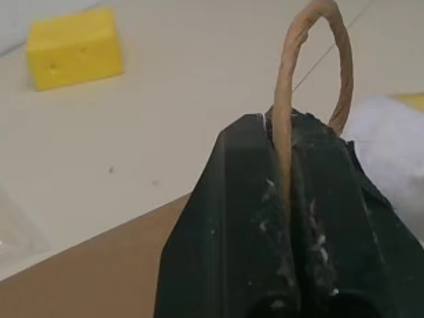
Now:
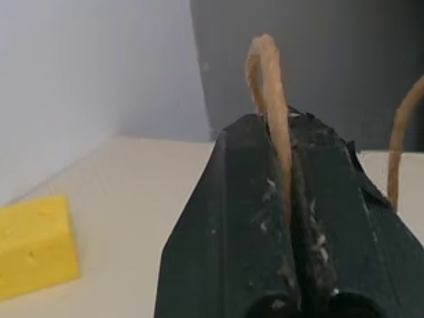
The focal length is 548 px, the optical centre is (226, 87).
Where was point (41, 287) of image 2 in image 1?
[92, 79]
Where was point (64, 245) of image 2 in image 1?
[110, 45]
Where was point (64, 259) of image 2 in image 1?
[110, 57]
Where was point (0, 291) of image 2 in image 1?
[58, 80]
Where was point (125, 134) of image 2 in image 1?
out of view
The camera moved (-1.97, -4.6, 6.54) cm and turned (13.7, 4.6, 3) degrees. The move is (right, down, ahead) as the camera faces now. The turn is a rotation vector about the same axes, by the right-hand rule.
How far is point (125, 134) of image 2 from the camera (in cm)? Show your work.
Same point in image 1: out of view, so can't triangulate
Depth ≈ 88.7 cm
